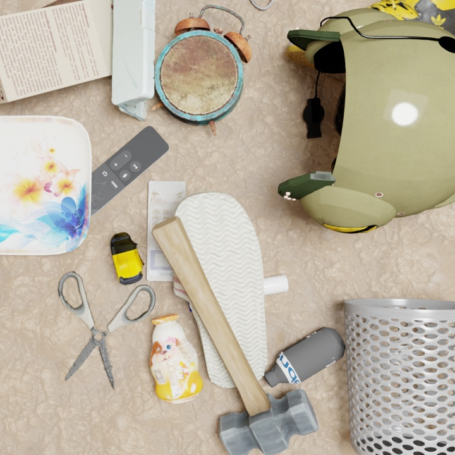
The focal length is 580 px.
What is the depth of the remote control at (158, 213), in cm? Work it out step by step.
Opposite edges: (167, 181), (164, 281)
Actual span across the line of sight ≈ 13.6 cm
Apparent span = sqrt((167 - 164)^2 + (281 - 181)^2) = 100 px
Distance from the camera = focal length * actual span / apparent span = 580 * 13.6 / 100 = 78.9 cm
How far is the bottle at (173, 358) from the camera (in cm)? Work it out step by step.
Opposite edges: (164, 315), (182, 403)
Actual span across the line of sight ≈ 11.5 cm
Apparent span = sqrt((182 - 164)^2 + (403 - 315)^2) = 90 px
Distance from the camera = focal length * actual span / apparent span = 580 * 11.5 / 90 = 74.1 cm
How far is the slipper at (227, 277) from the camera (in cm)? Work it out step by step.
Opposite edges: (202, 193), (233, 386)
Actual span across the line of sight ≈ 24.8 cm
Apparent span = sqrt((233 - 202)^2 + (386 - 193)^2) = 195 px
Distance from the camera = focal length * actual span / apparent span = 580 * 24.8 / 195 = 73.8 cm
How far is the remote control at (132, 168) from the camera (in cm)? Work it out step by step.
Opposite edges: (90, 209), (167, 143)
Actual span across the line of sight ≈ 13.8 cm
Apparent span = sqrt((167 - 90)^2 + (209 - 143)^2) = 101 px
Distance from the camera = focal length * actual span / apparent span = 580 * 13.8 / 101 = 79.2 cm
